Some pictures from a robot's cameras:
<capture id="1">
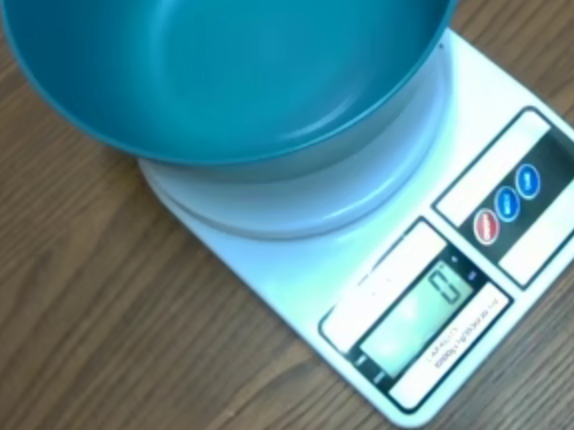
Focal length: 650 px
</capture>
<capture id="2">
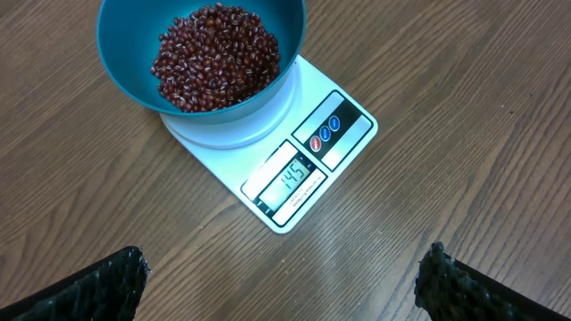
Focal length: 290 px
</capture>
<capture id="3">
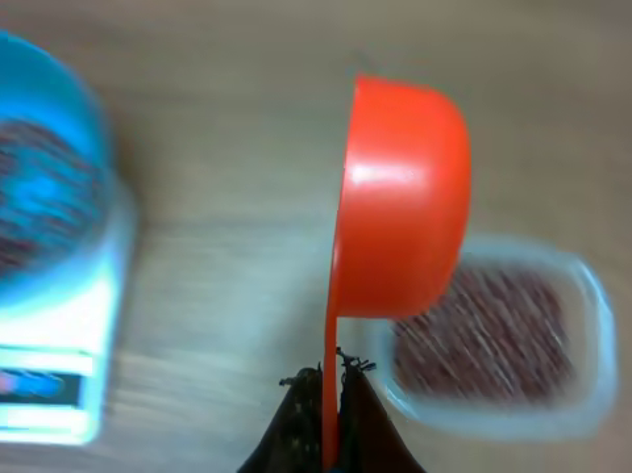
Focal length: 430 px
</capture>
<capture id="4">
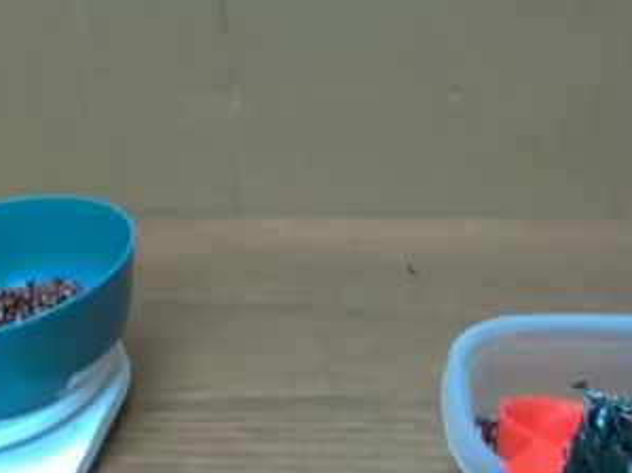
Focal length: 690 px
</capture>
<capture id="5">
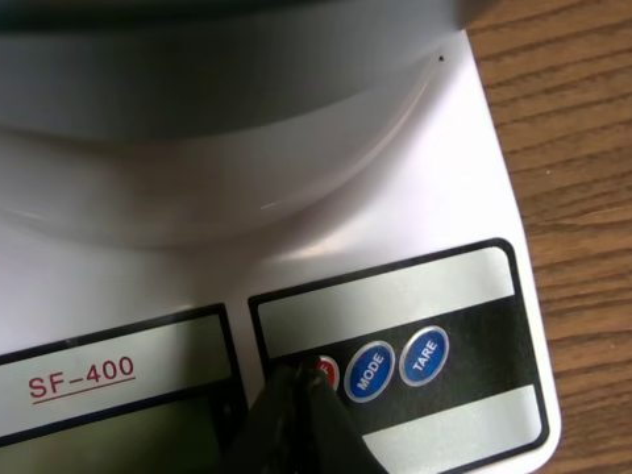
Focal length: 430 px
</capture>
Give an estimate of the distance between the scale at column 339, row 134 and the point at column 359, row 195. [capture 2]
Around 6.5 cm
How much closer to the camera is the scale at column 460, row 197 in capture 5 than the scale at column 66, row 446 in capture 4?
24.1 cm
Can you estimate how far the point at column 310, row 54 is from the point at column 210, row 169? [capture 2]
Around 17.3 cm
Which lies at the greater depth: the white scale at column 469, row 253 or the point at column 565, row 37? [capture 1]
The point at column 565, row 37
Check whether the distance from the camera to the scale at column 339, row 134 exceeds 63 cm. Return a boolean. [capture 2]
False
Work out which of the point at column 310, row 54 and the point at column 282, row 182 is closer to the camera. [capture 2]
The point at column 282, row 182
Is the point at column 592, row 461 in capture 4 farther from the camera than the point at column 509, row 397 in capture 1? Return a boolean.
False
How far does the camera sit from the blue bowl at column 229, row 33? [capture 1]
Around 30.5 cm
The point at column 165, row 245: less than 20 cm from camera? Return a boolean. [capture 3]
False
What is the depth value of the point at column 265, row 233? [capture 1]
Around 28.2 cm
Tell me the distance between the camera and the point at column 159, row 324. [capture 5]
Around 9.6 cm
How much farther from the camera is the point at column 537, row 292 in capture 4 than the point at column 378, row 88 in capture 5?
39.9 cm
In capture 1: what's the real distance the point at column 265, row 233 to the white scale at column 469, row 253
Around 8.8 cm
